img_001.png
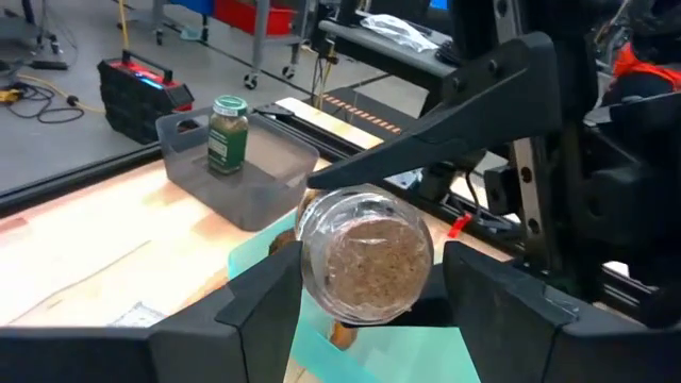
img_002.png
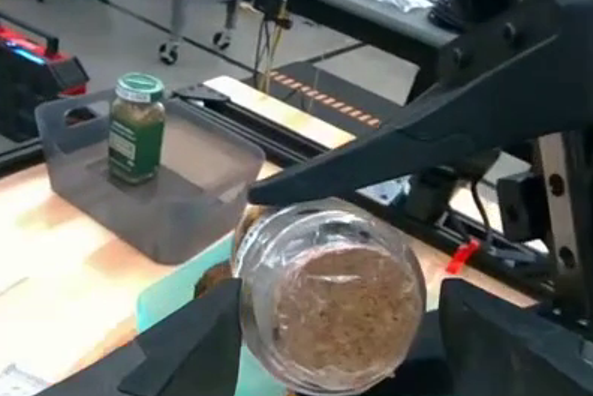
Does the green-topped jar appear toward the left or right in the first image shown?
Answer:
Left.
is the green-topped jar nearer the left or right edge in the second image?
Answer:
Left.
